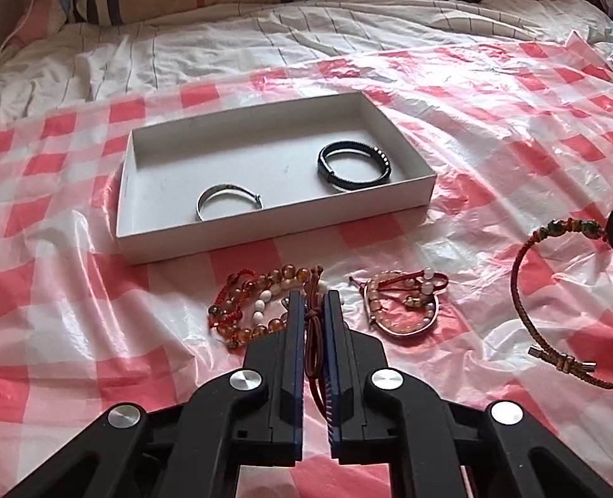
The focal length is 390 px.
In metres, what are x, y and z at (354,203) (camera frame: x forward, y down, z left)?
(0.337, -0.039, -0.042)

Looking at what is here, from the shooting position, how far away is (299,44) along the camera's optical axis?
69.7 cm

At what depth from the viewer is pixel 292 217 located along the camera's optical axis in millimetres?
327

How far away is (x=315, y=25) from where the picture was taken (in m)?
0.735

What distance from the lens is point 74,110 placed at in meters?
0.512

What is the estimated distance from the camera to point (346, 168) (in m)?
0.405

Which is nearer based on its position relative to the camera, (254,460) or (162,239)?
(254,460)

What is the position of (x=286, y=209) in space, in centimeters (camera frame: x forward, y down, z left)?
(32.0, -3.2, 1.6)

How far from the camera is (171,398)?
23.1 centimetres

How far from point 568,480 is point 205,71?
2.297 feet

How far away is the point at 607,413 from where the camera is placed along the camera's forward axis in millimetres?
196

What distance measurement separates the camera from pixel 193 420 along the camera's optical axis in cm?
6.9

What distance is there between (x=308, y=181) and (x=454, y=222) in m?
0.150

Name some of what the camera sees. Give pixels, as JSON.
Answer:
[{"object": "amber bead bracelet", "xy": [252, 306]}, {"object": "black bracelet", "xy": [352, 167]}, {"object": "white box", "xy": [132, 185]}, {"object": "silver bangle", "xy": [228, 201]}, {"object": "woven cord bracelet", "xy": [589, 299]}, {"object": "heart-shaped bracelet", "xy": [402, 306]}]

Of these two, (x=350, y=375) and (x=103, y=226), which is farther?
(x=103, y=226)

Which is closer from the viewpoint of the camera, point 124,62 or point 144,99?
point 144,99

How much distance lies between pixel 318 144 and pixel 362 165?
0.062 metres

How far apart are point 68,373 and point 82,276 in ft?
0.290
